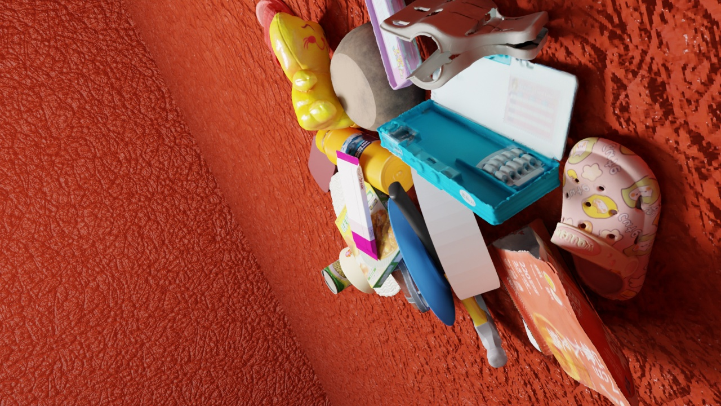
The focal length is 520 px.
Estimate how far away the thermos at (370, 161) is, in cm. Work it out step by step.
Edges: (317, 131), (412, 185)
Real size across the line of sight ≈ 19.2 cm
Size in pixels = √((412 − 317)² + (185 − 131)²) = 109 px
Depth = focal length × real size / size in pixels = 520 × 19.2 / 109 = 91.6 cm
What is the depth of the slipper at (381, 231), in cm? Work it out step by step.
Edges: (336, 172), (393, 295)
Real size across the line of sight ≈ 27.4 cm
Size in pixels = √((393 − 336)² + (295 − 172)²) = 136 px
Depth = focal length × real size / size in pixels = 520 × 27.4 / 136 = 104.8 cm
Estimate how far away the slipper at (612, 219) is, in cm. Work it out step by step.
Edges: (621, 145), (594, 292)
Real size across the line of sight ≈ 15.0 cm
Size in pixels = √((621 − 594)² + (292 − 145)²) = 149 px
Depth = focal length × real size / size in pixels = 520 × 15.0 / 149 = 52.3 cm
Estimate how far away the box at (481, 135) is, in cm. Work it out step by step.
Edges: (424, 179), (576, 76)
Real size across the line of sight ≈ 20.9 cm
Size in pixels = √((576 − 424)² + (179 − 76)²) = 184 px
Depth = focal length × real size / size in pixels = 520 × 20.9 / 184 = 59.1 cm
